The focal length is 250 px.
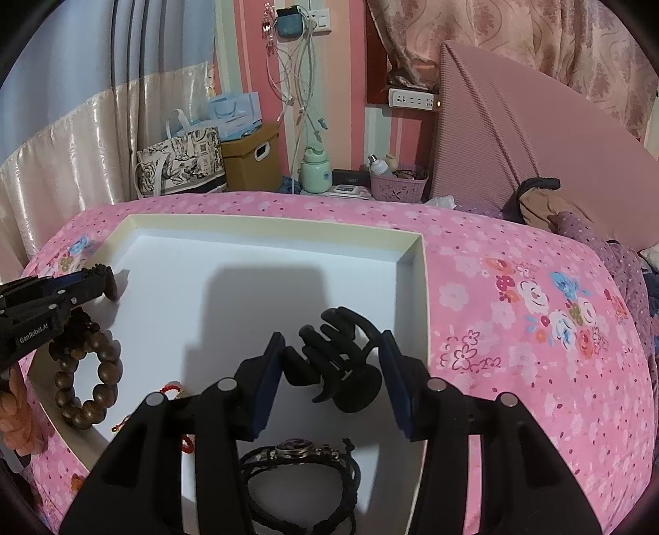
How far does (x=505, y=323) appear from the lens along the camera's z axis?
5.97 inches

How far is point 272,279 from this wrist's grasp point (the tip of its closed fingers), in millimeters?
91

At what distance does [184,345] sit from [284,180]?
0.889 metres

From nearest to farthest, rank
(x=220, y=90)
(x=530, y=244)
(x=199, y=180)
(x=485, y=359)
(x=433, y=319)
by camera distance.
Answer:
(x=485, y=359) < (x=433, y=319) < (x=530, y=244) < (x=199, y=180) < (x=220, y=90)

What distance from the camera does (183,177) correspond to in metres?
0.521

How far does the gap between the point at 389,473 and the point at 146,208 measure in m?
0.415

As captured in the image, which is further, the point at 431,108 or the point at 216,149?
the point at 431,108

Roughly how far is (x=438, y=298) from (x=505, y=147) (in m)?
0.717

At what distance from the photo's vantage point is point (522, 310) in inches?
6.14

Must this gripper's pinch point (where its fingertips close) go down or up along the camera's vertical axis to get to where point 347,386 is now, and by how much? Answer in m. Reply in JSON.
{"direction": "down", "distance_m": 0.022}

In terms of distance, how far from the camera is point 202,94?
69.9 centimetres

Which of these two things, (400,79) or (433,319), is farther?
(400,79)

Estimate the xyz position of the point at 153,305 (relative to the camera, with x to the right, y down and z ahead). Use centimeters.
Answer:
(-15.5, 3.1, 18.3)

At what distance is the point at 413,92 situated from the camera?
0.604 metres

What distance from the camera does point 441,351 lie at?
0.148 metres

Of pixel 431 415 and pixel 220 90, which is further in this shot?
pixel 220 90

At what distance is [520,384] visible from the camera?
11.9cm

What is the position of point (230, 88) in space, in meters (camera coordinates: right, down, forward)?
(-0.364, -0.666, 0.701)

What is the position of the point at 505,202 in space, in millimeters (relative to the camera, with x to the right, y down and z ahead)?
(585, -226, 675)

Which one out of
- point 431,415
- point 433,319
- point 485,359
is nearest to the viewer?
point 431,415

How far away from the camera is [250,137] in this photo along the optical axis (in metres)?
0.644

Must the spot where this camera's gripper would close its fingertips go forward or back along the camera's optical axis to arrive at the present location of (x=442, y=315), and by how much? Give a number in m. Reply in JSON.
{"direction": "forward", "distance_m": 0.038}

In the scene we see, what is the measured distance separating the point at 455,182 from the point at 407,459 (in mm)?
772

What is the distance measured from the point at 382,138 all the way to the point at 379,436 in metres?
0.872

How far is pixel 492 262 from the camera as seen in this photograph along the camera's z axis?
7.67 inches

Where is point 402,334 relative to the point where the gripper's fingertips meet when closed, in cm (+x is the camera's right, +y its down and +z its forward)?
(4.8, 0.7, 3.2)

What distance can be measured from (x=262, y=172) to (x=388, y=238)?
712 mm
